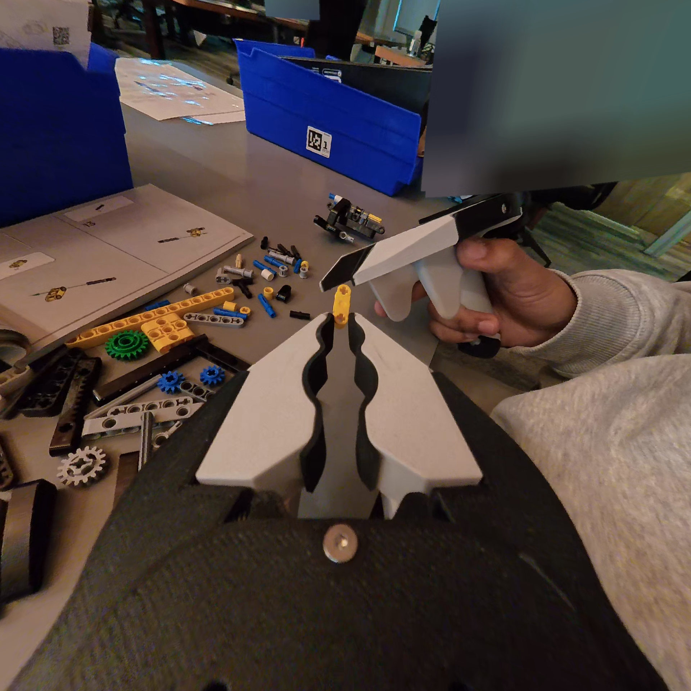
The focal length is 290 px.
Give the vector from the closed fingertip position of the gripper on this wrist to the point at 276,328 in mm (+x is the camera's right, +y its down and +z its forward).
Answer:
(-52, 2, 67)

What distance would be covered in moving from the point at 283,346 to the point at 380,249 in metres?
0.078

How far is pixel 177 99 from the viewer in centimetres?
48.4

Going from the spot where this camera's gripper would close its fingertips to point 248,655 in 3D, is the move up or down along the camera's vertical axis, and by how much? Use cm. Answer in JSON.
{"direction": "down", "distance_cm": 5.6}

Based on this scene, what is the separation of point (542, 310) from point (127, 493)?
0.256 m

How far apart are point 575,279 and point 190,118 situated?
1.838 ft

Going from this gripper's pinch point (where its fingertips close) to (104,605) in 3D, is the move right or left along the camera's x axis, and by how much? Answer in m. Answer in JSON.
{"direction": "left", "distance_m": 0.038}

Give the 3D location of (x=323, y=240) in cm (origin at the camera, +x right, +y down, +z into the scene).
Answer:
(-2.4, -11.4, 31.5)

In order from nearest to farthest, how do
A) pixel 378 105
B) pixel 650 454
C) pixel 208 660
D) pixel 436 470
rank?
1. pixel 208 660
2. pixel 436 470
3. pixel 650 454
4. pixel 378 105

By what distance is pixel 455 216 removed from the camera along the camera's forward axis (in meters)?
0.155

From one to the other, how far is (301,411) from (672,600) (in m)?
0.140

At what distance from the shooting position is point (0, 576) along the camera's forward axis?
102 mm

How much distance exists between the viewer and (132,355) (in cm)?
17.4

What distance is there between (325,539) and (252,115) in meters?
0.571

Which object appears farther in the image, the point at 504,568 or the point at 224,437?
the point at 224,437

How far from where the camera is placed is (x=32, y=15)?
0.574 feet

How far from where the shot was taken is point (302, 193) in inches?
14.78

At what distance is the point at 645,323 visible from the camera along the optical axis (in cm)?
22.1

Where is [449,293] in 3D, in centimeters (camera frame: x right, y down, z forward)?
(6.4, -3.2, 17.8)

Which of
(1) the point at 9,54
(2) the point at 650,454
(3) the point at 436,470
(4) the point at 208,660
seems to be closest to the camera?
(4) the point at 208,660

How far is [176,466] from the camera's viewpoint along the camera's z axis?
0.067 m

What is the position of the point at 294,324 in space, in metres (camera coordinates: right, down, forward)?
(-0.040, -0.017, 0.227)

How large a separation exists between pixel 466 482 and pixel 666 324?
0.899 ft

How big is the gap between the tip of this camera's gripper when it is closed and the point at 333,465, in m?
0.084

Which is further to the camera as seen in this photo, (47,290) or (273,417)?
(47,290)

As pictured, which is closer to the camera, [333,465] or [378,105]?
[333,465]

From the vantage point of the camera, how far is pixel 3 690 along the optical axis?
0.094m
